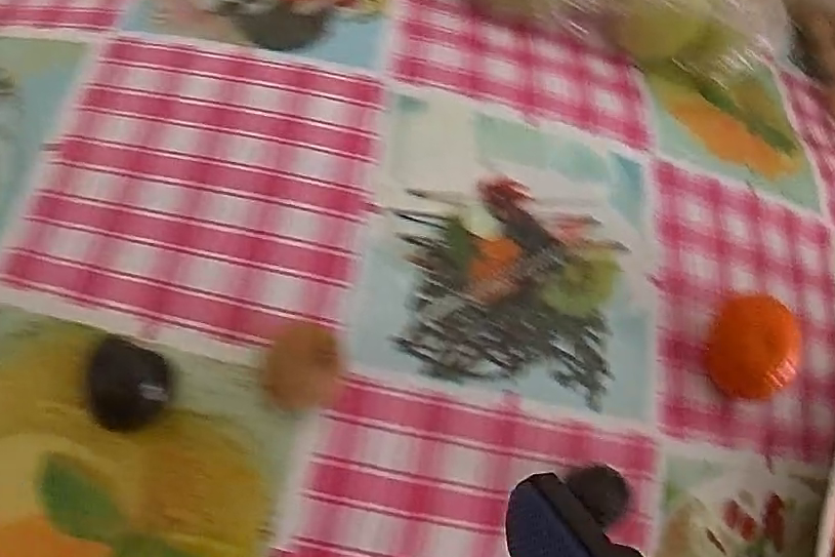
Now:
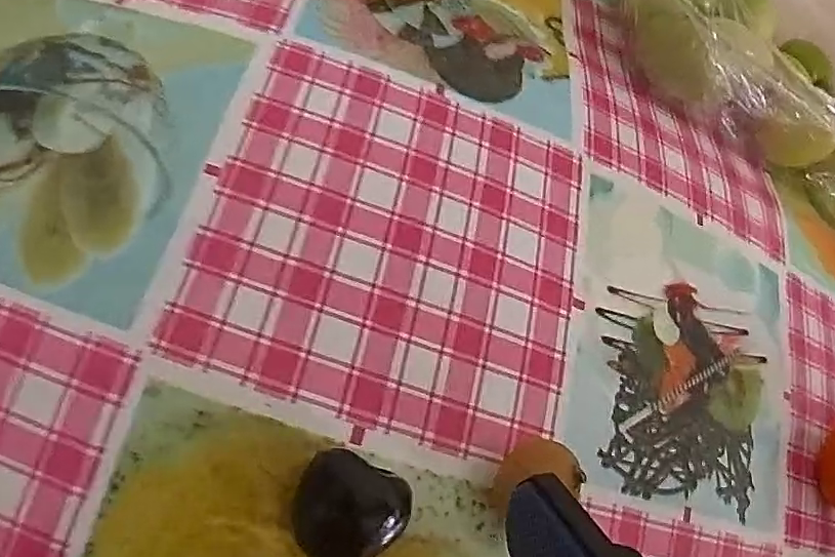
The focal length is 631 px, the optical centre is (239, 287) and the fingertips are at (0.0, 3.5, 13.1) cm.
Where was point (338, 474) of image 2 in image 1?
[113, 356]
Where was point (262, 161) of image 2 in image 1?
[87, 133]
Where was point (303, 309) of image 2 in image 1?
[114, 240]
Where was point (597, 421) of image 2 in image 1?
[391, 310]
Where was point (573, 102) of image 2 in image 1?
[383, 35]
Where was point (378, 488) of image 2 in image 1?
[132, 360]
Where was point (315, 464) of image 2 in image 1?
[100, 350]
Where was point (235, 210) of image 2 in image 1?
[64, 173]
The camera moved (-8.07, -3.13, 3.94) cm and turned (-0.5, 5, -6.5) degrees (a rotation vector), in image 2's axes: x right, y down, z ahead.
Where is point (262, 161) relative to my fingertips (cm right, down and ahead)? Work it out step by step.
Same point in image 1: (87, 133)
Lens distortion: small
Without the rotation = (87, 133) rotated by (0.5, -5, 6.5) degrees = (46, 104)
Shift in x = 46 − 262 = -216 px
Pixels from centre = 46 − 239 = -193 px
Depth = (focal length × move right − pixels from centre × move ahead) / shift = (631 × (-8.07) − (-193) × 3.94) / (-216) = (-5092.17 − (-760.42)) / (-216) = -4331.75 / (-216) = 20.1 cm
Right of the camera = (x − centre x) × depth / focal length = (262 − 239) × 20.1 / 631 = 0.7 cm
Down from the camera = (y − centre y) × depth / focal length = (161 − 287) × 20.1 / 631 = -4.0 cm
From the fingertips = (right, down, depth) − fingertips = (0.7, -4.0, 20.1) − (0.0, 3.5, 13.1) = (0.7, -7.5, 7.0) cm
Between the fingers? no
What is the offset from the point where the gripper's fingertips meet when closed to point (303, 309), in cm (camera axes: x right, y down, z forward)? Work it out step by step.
Same point in image 1: (114, 240)
Lens distortion: small
Without the rotation = (114, 240) rotated by (0.5, -5, 6.5) degrees = (62, 216)
Shift in x = 62 − 303 = -241 px
Pixels from centre = 62 − 239 = -177 px
Depth = (focal length × move right − pixels from centre × move ahead) / shift = (631 × (-8.07) − (-177) × 3.94) / (-241) = (-5092.17 − (-697.38)) / (-241) = -4394.79 / (-241) = 18.2 cm
Right of the camera = (x − centre x) × depth / focal length = (303 − 239) × 18.2 / 631 = 1.8 cm
Down from the camera = (y − centre y) × depth / focal length = (309 − 287) × 18.2 / 631 = 0.6 cm
From the fingertips = (right, down, depth) − fingertips = (1.8, 0.6, 18.2) − (0.0, 3.5, 13.1) = (1.8, -2.9, 5.1) cm
Between the fingers? no
